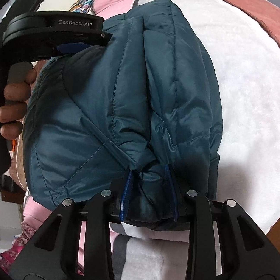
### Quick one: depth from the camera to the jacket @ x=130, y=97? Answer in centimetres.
~10.8 centimetres

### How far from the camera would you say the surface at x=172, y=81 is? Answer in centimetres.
~10.1 centimetres

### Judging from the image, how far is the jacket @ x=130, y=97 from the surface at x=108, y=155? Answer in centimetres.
~5.6 centimetres

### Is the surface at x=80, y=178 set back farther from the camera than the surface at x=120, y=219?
yes

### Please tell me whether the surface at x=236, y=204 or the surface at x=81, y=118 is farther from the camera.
the surface at x=81, y=118

